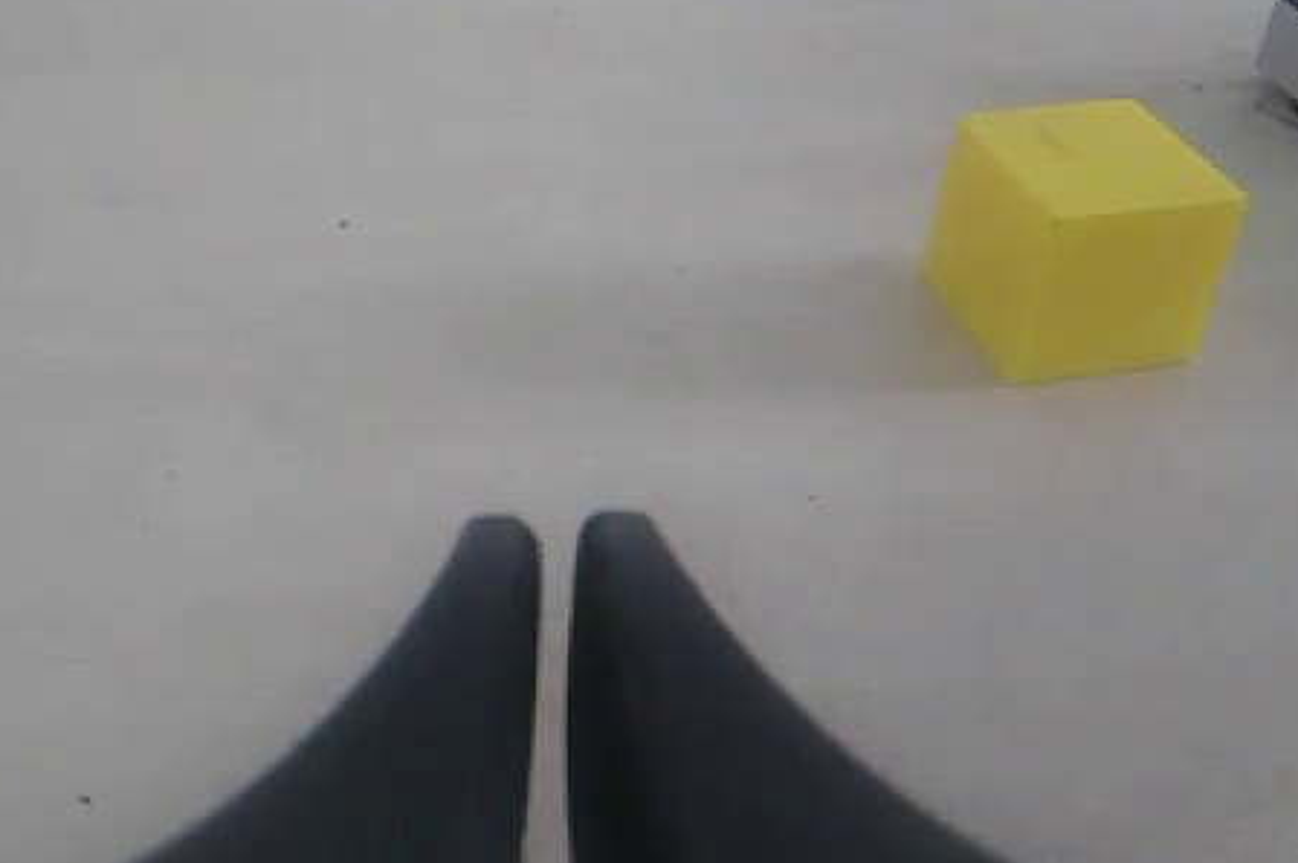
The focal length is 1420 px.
### narrower than 5.4 centimetres, the cube at column 1085, row 233? Reply YES or NO.
NO

